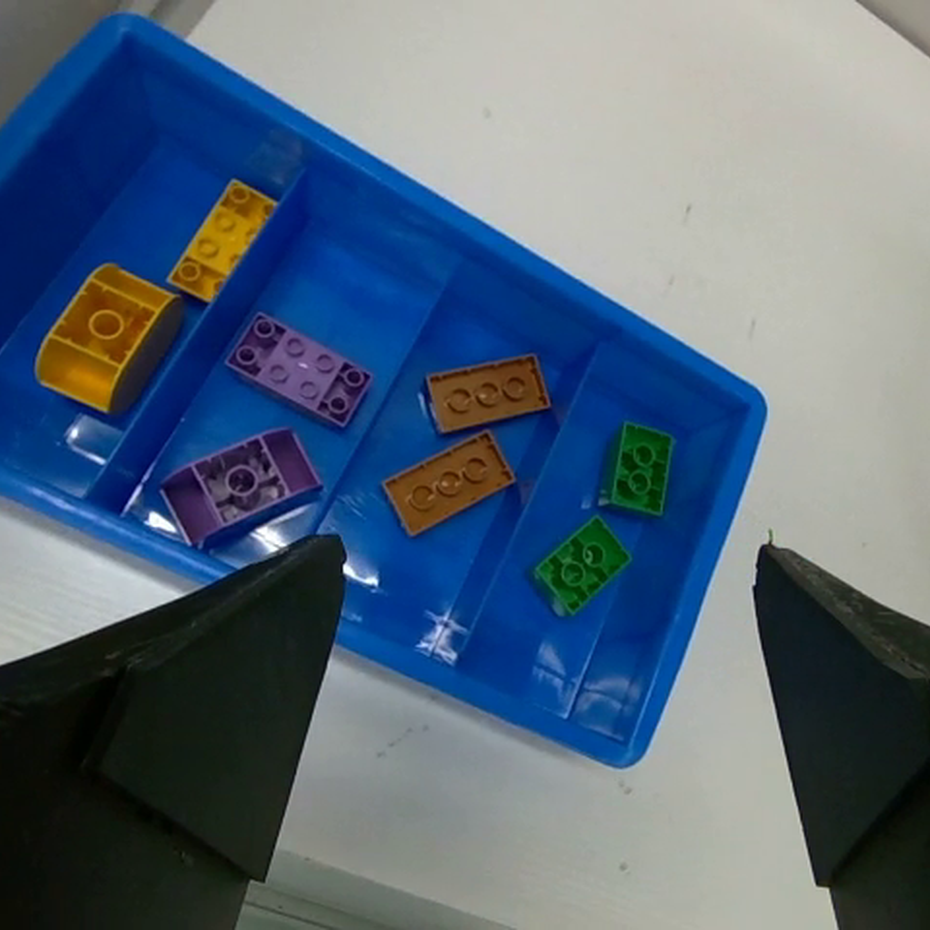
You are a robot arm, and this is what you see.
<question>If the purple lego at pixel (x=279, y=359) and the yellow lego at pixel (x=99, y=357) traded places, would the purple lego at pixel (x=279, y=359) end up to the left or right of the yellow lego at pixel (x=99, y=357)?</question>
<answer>left</answer>
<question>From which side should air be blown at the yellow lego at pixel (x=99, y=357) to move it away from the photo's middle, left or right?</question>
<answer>right</answer>
